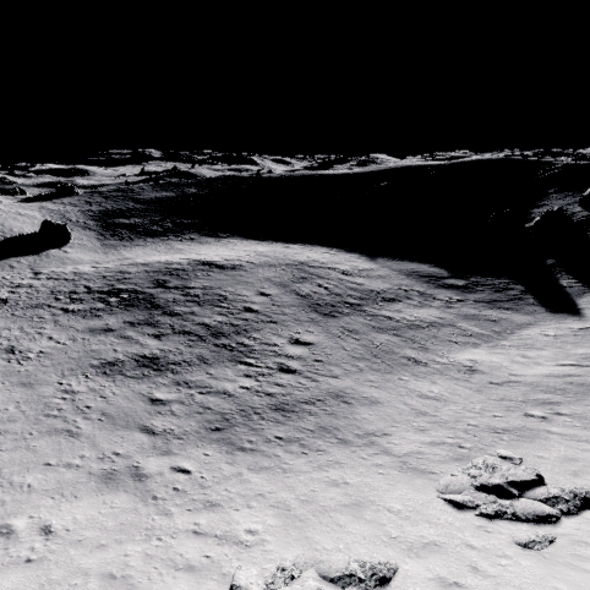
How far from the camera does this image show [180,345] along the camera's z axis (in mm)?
21850

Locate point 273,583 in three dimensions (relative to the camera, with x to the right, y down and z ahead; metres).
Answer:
(-0.45, 6.06, 8.03)

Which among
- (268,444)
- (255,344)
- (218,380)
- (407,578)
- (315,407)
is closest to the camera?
(407,578)

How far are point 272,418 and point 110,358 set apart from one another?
10.1 m

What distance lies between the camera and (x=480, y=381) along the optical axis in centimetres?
1812

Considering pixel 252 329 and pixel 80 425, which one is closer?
pixel 80 425

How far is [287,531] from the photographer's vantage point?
9660mm

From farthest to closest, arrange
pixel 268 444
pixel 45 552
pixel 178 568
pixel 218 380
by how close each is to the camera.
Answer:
pixel 218 380
pixel 268 444
pixel 45 552
pixel 178 568

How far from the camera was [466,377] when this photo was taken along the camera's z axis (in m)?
18.6

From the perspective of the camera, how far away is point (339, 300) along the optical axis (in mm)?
28348

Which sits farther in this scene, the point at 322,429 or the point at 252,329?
the point at 252,329

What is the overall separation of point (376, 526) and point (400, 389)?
863 centimetres

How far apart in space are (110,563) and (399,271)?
31.7 meters

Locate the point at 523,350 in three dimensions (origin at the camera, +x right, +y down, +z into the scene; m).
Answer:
(12.20, 3.02, 20.82)

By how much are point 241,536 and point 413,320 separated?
18780 mm

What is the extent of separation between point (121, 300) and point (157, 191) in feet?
158

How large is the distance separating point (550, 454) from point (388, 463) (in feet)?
16.3

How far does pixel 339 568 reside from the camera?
8320mm

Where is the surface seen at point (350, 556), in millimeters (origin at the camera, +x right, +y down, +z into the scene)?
(1270, 5974, 8749)

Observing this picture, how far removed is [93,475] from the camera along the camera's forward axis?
1222cm

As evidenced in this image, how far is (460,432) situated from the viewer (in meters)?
14.1

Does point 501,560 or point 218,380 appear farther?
point 218,380

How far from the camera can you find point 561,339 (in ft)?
70.1
